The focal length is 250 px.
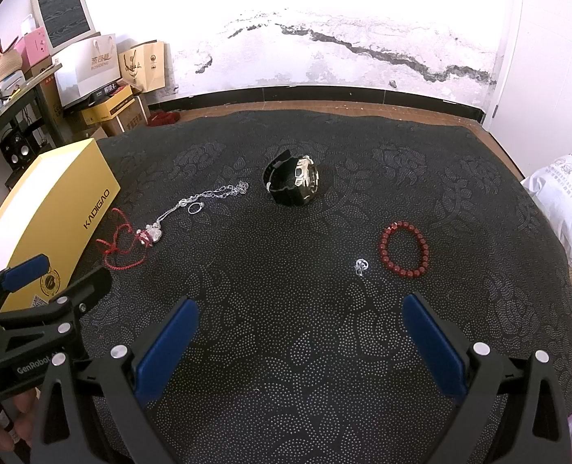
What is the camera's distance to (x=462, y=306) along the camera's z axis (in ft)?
0.67

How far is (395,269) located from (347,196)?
11.5 cm

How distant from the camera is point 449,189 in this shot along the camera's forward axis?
30.7 centimetres

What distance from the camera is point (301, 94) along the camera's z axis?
1453 mm

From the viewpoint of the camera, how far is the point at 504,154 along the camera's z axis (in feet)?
3.59

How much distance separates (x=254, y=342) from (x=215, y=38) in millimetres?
1652

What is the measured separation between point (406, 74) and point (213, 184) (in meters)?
1.56

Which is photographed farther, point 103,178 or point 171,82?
point 171,82

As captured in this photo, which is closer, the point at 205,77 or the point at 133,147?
the point at 133,147

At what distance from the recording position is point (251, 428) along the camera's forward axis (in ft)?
0.52

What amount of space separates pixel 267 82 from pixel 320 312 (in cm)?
158.1

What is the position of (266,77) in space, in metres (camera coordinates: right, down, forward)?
(-0.141, -0.984, 1.377)

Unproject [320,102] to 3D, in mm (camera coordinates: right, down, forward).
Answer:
(216, -838, 1458)

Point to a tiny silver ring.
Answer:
[361,266]

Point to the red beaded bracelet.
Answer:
[403,250]

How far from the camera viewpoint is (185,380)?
18.7 centimetres

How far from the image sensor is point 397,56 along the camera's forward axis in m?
1.15

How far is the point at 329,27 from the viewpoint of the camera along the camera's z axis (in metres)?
1.08

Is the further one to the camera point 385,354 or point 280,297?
point 280,297
